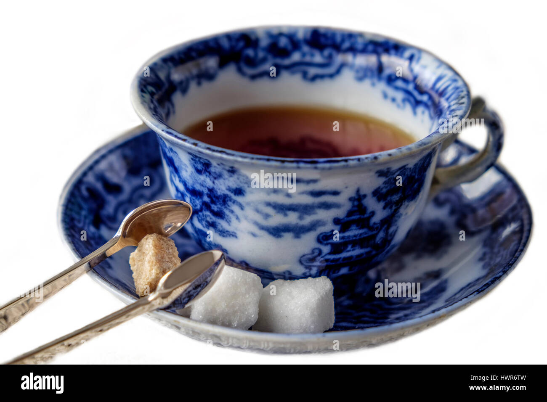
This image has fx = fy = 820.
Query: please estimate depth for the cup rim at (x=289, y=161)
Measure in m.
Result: About 0.193 m
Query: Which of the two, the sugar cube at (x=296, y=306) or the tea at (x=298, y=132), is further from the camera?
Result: The tea
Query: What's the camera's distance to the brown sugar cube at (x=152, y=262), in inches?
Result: About 8.2 in
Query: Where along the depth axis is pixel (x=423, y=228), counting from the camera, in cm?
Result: About 25.3 cm
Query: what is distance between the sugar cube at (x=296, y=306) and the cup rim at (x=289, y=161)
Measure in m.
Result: About 0.039 m
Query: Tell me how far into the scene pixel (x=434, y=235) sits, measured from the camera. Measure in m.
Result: About 0.249 m
